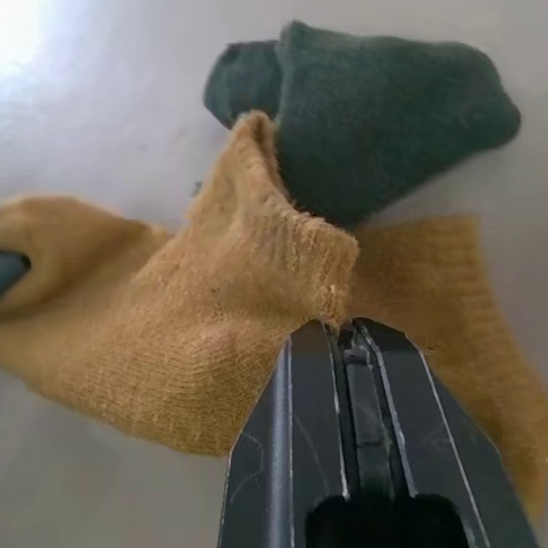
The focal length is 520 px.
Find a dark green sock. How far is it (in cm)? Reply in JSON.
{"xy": [378, 114], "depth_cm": 15.9}
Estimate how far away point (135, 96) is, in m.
0.283
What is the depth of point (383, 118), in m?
0.159
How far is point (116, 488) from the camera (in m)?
0.195
